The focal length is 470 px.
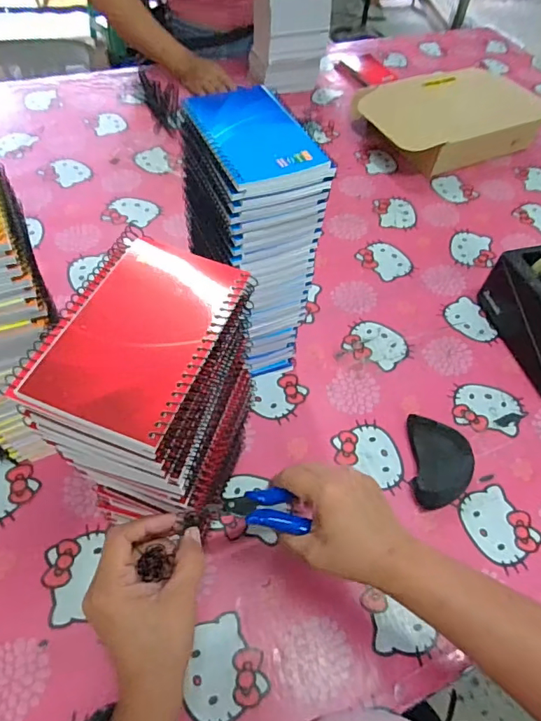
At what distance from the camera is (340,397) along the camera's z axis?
593 millimetres

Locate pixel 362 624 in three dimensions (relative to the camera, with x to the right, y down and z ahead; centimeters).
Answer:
(8.8, 25.1, 45.4)

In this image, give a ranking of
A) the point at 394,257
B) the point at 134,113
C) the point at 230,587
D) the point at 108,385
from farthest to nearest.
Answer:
the point at 134,113 → the point at 394,257 → the point at 230,587 → the point at 108,385

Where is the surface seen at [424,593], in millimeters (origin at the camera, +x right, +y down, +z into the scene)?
(106, 161, 328)

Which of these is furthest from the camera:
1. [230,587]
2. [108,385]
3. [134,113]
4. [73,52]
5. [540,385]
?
[73,52]

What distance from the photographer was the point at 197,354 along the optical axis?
0.269m

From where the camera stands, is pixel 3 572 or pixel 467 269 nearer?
pixel 3 572

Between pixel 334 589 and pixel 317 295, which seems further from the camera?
pixel 317 295

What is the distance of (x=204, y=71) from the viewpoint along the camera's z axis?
97.0 centimetres

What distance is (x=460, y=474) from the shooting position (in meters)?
0.529

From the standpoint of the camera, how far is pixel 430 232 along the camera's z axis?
788mm

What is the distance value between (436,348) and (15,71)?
2.157 meters

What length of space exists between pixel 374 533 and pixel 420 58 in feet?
4.076

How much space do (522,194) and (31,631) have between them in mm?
983

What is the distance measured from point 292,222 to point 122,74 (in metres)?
0.856

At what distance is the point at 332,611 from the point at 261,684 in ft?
0.294

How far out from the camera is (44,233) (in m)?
0.720

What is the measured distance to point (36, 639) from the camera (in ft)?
1.410

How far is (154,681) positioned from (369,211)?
72.5 centimetres

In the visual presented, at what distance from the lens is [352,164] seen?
2.891ft

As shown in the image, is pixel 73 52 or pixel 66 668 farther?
pixel 73 52

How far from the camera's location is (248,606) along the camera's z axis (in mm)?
455

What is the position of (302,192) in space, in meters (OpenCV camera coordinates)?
(0.027, -0.142, 0.399)
